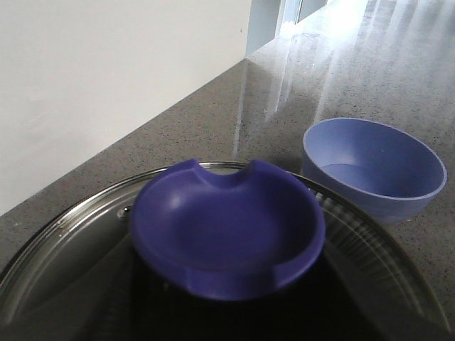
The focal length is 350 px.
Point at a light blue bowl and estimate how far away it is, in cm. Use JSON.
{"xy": [368, 161], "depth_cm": 45.1}
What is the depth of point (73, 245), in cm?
15.8
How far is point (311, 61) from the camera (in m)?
0.775
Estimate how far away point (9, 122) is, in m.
0.321
